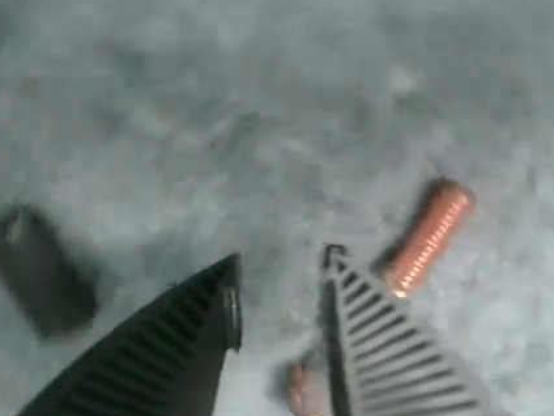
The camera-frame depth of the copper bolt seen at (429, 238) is 140 millimeters.
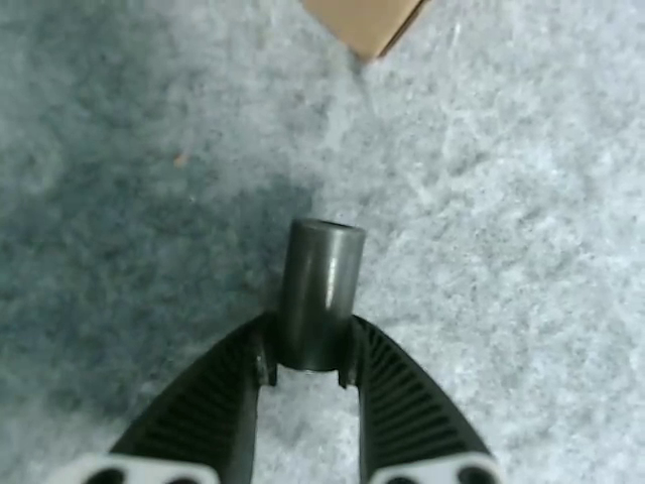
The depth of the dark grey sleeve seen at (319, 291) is 111 millimeters.
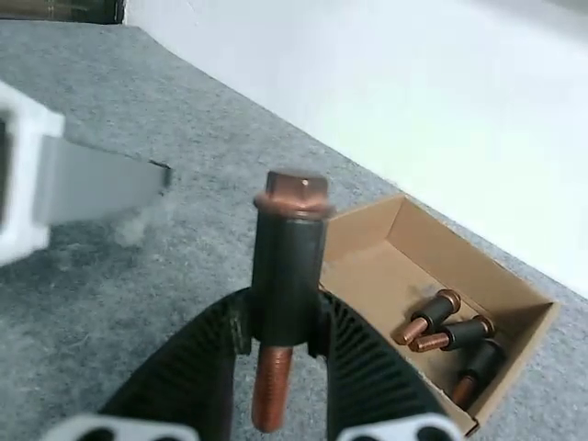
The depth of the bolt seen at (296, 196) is 107 millimeters.
